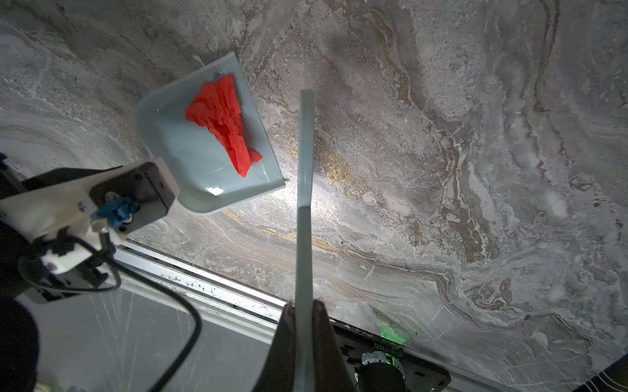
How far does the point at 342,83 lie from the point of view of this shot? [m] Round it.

about 0.21 m

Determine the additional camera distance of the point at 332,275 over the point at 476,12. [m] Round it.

about 0.11 m

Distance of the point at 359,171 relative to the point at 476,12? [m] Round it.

about 0.15 m

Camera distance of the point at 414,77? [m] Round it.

about 0.20 m

